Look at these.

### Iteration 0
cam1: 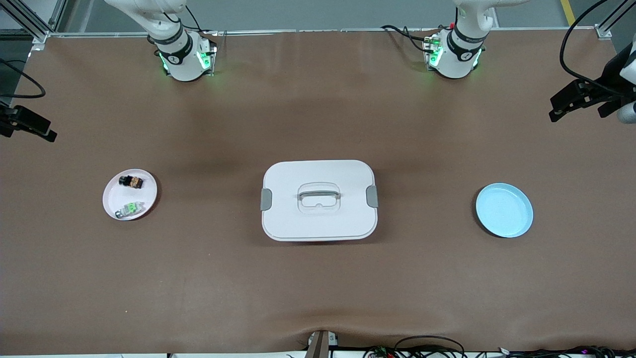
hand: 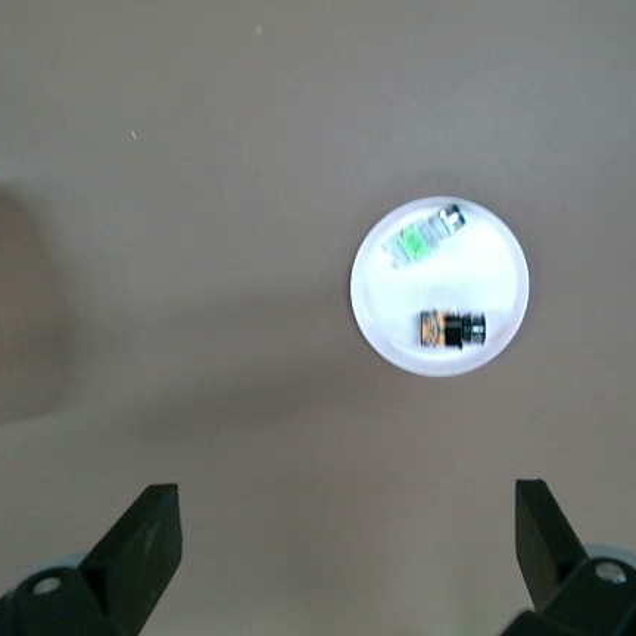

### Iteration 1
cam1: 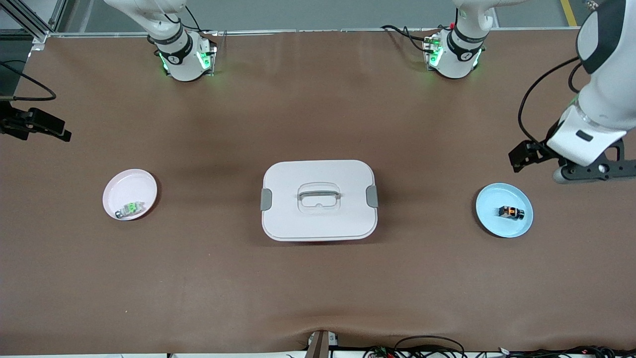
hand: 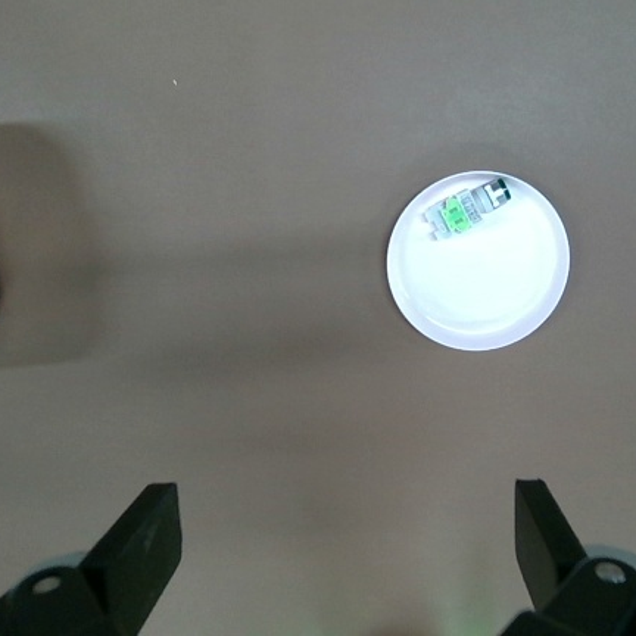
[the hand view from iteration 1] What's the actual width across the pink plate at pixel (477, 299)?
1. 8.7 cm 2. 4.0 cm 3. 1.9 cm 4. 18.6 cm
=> 4.
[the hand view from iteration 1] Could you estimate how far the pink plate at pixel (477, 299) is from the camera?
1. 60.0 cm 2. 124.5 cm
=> 1.
